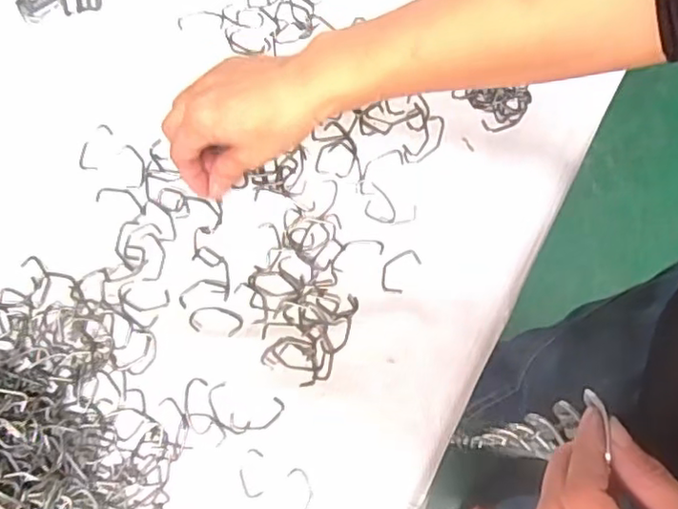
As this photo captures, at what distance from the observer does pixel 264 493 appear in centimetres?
40.1

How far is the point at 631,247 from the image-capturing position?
1.224m

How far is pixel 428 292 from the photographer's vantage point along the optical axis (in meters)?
0.436

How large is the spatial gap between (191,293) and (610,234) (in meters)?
1.018

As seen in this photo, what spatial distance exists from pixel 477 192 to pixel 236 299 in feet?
0.632

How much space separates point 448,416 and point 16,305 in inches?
12.27

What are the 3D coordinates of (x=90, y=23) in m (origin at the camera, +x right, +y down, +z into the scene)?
(-0.200, -0.185, 0.501)

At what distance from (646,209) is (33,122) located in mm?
1118

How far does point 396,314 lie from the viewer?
43.1cm

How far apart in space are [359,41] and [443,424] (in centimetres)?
24.8

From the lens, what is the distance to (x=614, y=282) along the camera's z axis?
1210 millimetres

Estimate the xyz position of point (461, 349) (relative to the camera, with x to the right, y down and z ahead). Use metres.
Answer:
(0.084, 0.065, 0.425)

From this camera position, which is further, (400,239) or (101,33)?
(101,33)

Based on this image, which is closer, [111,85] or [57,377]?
[57,377]

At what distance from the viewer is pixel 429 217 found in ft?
1.498

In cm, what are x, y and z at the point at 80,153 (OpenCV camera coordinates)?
(-19.5, -7.6, 46.8)

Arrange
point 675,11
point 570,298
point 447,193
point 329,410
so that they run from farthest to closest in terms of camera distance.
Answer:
1. point 570,298
2. point 447,193
3. point 329,410
4. point 675,11

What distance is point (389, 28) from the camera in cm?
35.5

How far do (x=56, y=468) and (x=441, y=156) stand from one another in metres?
0.340

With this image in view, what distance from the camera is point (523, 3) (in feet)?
1.006

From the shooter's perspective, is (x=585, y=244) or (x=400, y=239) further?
(x=585, y=244)

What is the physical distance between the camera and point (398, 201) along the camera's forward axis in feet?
1.506

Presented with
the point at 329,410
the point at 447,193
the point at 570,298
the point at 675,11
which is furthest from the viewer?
the point at 570,298
